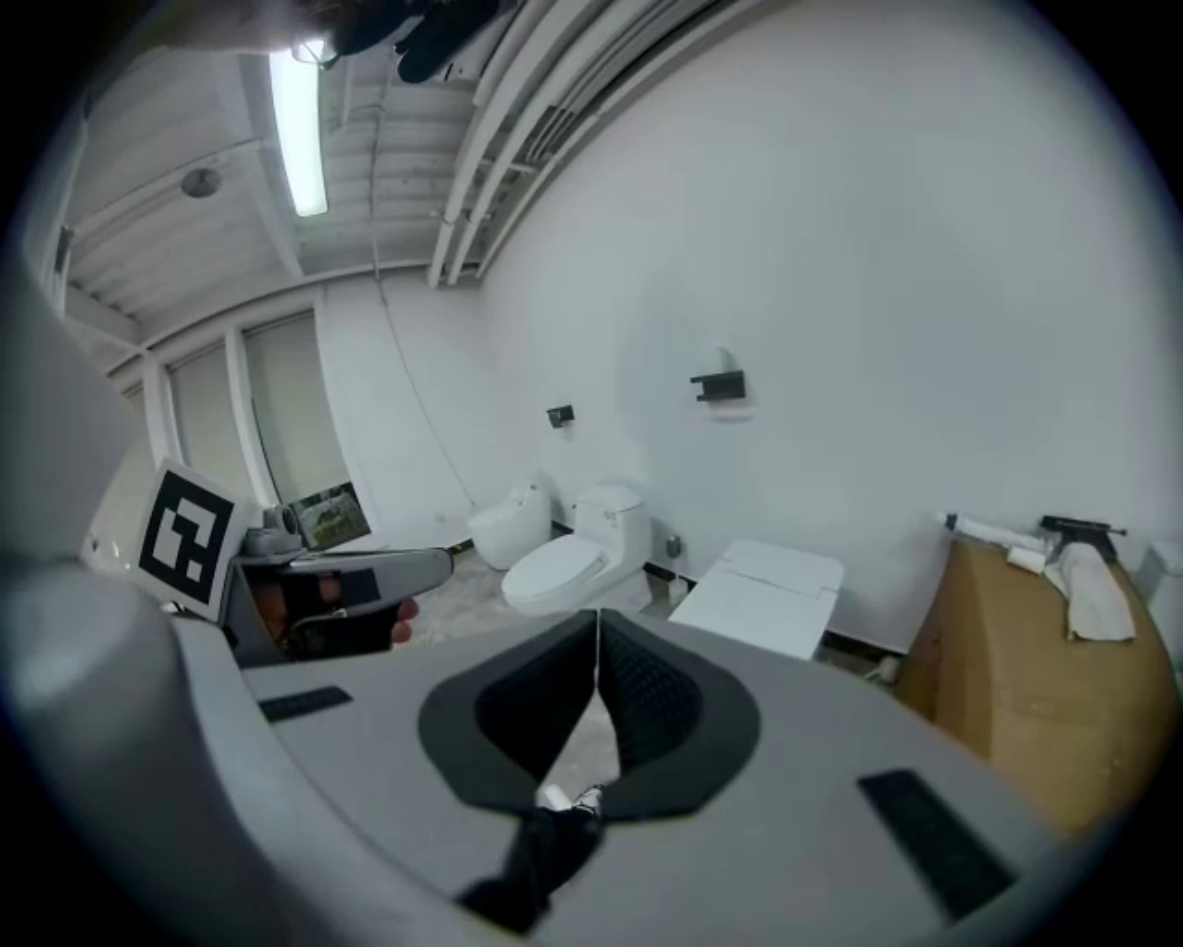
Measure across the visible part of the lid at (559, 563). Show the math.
Physical size ≈ 46.4 cm
Endpoints: (503, 592), (597, 545)
Size in the image = sqrt((597 - 503)^2 + (592 - 545)^2) = 105 px
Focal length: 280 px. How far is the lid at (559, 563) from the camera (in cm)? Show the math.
Depth = focal length * physical size / size in the image = 280 * 46.4 / 105 = 123.7 cm
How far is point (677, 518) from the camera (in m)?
1.37
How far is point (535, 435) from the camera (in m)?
2.35
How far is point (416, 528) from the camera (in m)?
2.32
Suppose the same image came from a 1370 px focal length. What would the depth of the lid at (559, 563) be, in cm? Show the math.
Depth = focal length * physical size / size in the image = 1370 * 46.4 / 105 = 605.4 cm
